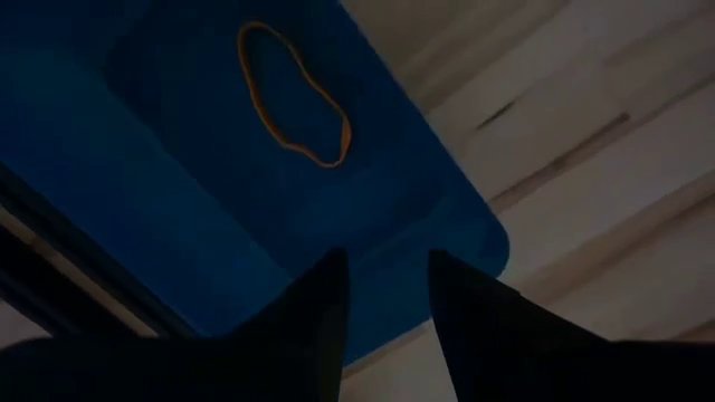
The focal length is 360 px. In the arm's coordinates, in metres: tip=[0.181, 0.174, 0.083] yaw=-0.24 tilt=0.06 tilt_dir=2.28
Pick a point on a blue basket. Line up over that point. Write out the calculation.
Blue basket: at (168, 168)
Spot straight below the gripper: (387, 188)
Offset right in the image ≈ -0.115 m
Offset up in the image ≈ 0.013 m
Image right, in the arm's axes = (cos(yaw), sin(yaw)) = (cos(-0.24), sin(-0.24)) = (0.971, -0.238)
Image up, in the arm's axes = (-sin(yaw), cos(yaw)) = (0.238, 0.971)
Move = offset right * image right + offset up * image up = -0.115 * (0.971, -0.238) + 0.013 * (0.238, 0.971) = (-0.109, 0.040) m
Target = tip + move = (0.181, 0.174) + (-0.109, 0.040) = (0.072, 0.214) m
Distance to move = sqrt((-0.109)^2 + 0.040^2) = 0.116 m
Lined up to begin with (within 0.02 m)? 0.116 >= 0.02, so no
